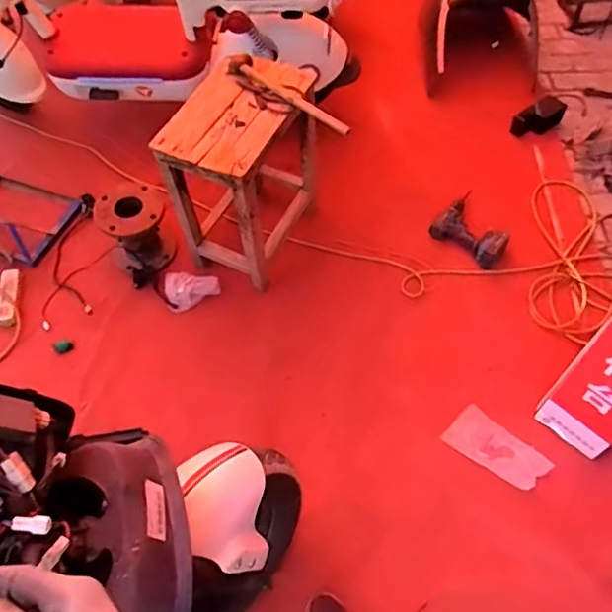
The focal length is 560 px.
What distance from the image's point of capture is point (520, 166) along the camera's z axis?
6.335 feet

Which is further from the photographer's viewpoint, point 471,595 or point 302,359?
point 302,359

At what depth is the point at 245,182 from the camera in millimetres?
1279

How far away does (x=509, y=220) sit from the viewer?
179.9 centimetres

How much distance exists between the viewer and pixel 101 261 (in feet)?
5.672

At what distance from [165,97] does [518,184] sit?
1222 millimetres

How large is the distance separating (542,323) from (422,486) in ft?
1.942

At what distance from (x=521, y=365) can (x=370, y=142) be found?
2.951 ft

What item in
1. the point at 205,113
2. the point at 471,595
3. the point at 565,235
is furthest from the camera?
the point at 565,235

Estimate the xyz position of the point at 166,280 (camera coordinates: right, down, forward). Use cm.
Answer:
(-40.4, -7.3, 162.9)

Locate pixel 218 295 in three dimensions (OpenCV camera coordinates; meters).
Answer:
(-0.258, -0.031, 1.662)

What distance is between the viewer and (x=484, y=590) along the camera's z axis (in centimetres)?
119.0

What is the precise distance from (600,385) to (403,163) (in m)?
1.006

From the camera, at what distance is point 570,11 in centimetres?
240.9

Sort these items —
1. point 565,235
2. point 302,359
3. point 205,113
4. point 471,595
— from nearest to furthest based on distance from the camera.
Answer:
point 471,595 → point 205,113 → point 302,359 → point 565,235

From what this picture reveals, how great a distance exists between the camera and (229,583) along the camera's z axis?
94.3cm

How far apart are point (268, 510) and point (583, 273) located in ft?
3.878

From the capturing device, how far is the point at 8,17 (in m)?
1.738

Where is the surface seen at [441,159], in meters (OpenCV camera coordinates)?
(0.466, -0.503, 1.935)

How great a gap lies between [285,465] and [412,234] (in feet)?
2.992

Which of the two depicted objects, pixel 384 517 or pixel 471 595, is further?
pixel 384 517

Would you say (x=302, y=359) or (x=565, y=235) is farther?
(x=565, y=235)

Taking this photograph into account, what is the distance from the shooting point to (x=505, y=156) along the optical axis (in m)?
1.957
